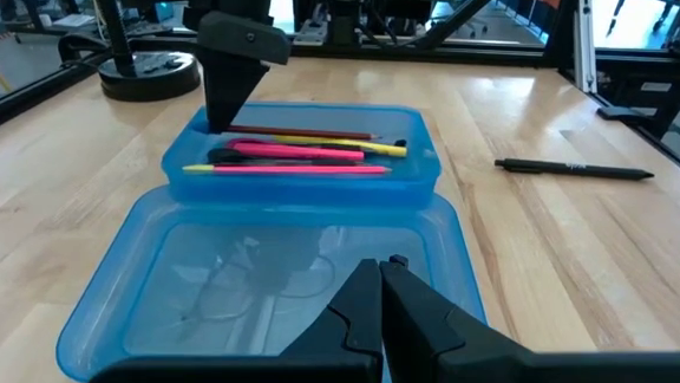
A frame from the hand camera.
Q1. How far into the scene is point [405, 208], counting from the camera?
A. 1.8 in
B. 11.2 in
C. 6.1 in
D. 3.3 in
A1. B

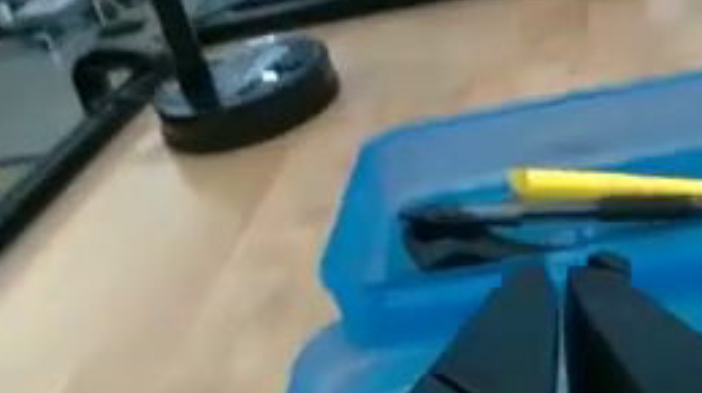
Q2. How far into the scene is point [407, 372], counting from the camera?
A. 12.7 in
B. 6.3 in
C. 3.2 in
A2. A

